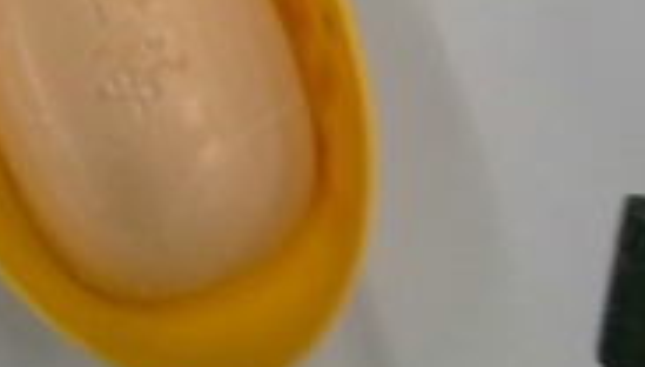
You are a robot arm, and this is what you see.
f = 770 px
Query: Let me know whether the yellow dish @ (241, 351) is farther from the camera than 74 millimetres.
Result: Yes
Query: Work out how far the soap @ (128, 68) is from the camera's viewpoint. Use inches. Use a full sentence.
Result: The soap @ (128, 68) sits 5.1 inches from the camera.
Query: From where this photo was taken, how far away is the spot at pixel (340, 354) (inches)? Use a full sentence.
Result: Measured from the camera, the spot at pixel (340, 354) is 6.9 inches away.
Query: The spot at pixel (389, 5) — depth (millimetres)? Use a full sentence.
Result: In this image, the depth of the spot at pixel (389, 5) is roughly 197 millimetres.
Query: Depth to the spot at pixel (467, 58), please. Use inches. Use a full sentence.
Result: The spot at pixel (467, 58) is at a depth of 7.7 inches.
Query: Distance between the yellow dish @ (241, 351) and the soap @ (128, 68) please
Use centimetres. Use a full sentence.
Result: Measured in 3D, the distance from the yellow dish @ (241, 351) to the soap @ (128, 68) is 5.4 centimetres.
